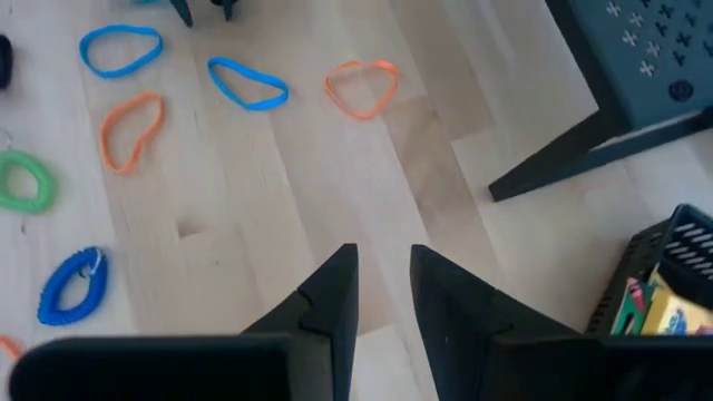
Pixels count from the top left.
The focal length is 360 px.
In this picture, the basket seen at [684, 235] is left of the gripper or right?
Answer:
right
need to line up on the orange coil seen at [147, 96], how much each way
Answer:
188 mm to the left, 30 mm up
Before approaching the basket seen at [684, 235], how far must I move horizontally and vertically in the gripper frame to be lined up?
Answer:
237 mm to the right, 65 mm down
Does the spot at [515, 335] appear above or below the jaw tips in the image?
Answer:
below
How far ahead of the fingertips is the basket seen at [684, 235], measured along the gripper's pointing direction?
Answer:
~149 mm
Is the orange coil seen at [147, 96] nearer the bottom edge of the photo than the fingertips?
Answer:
no
